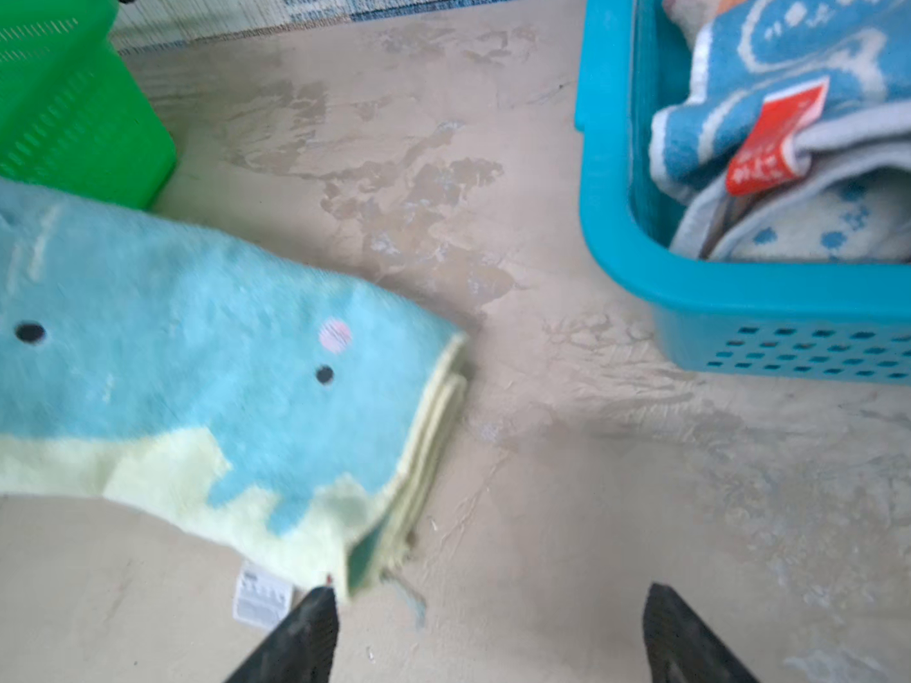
The towel at (113, 355) — left of the gripper or not?
=> yes
Gripper needs to go left or right to reach the orange tag at (765, 164)? Tell me briefly.
=> I'm going with right.
Does pointing the jaws straight at the orange tag at (765, 164) require an upward or a downward shift in the gripper camera image? Tell me briefly.
=> Up.
I need the approach-axis distance from the fingertips to the towel at (113, 355). Tell me briefly.
=> Looks like 0.104 m.
What advance is still needed to bring the fingertips level with the orange tag at (765, 164)? Tell me briefly.
=> About 0.062 m along the axis.
